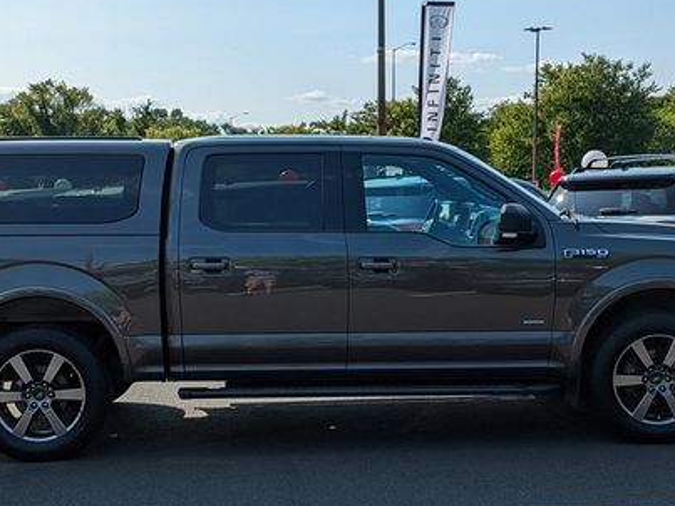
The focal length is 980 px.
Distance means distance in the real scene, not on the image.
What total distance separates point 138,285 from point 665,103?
63.0 m

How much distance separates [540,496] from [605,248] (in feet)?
5.72

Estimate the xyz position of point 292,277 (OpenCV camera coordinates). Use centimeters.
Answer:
(-28, 15, 602)

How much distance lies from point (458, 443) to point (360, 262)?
1.41 metres

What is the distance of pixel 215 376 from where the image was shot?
6.11 meters

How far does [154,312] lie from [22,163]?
1274 millimetres

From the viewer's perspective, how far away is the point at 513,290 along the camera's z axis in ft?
20.2

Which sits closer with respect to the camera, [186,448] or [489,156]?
[186,448]

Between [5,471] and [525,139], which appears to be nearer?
[5,471]

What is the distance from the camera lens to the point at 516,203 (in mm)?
6242

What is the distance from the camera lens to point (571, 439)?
6.47 metres

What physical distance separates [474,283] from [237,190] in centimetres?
161

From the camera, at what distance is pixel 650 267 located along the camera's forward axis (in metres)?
6.24

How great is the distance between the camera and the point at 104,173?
20.2ft

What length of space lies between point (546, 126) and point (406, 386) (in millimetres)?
57057

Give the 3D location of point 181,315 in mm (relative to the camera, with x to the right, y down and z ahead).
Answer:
(-960, 387, 6011)

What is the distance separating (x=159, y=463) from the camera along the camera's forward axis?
603 cm

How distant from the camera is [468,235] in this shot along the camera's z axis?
6.22m

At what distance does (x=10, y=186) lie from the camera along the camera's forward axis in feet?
20.0

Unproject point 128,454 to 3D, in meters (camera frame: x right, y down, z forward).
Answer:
(-1.35, 1.30, 6.25)

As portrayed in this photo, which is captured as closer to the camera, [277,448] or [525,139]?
[277,448]
